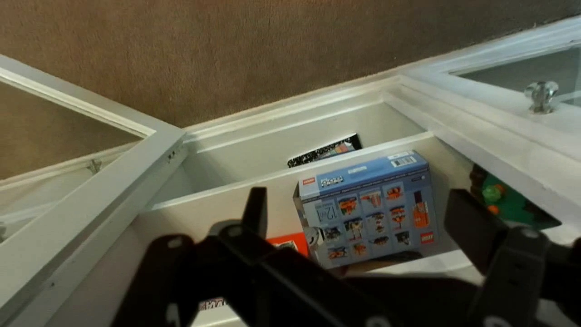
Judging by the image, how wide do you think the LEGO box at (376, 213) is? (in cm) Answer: 20.0 centimetres or so.
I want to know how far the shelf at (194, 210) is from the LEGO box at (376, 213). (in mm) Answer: Approximately 299 millimetres.
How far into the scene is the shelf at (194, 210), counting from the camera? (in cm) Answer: It's about 56.4 centimetres away.
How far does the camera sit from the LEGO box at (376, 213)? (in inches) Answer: Roughly 19.7 inches.
